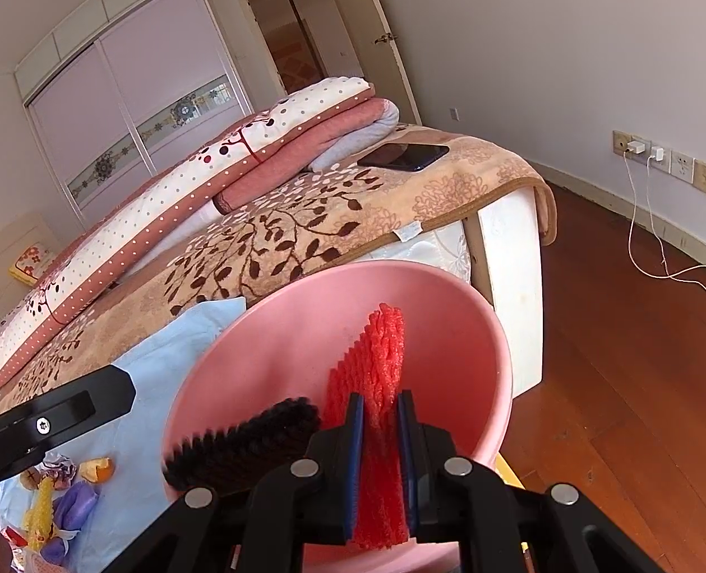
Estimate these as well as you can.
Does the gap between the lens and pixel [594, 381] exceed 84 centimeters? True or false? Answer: false
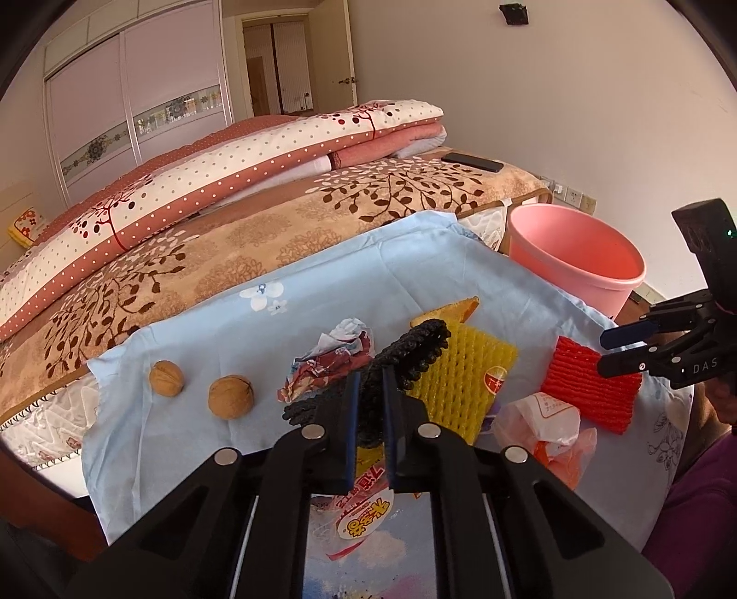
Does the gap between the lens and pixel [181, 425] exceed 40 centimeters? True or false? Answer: false
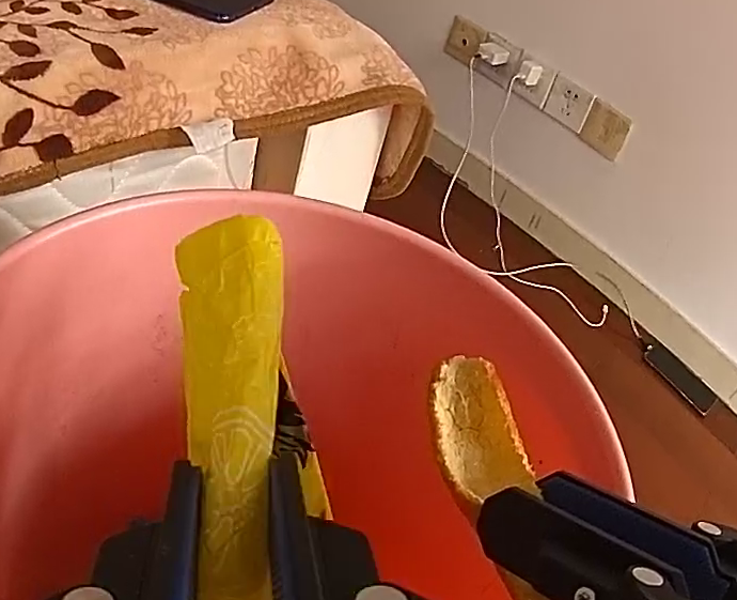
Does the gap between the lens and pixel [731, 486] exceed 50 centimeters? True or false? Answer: true
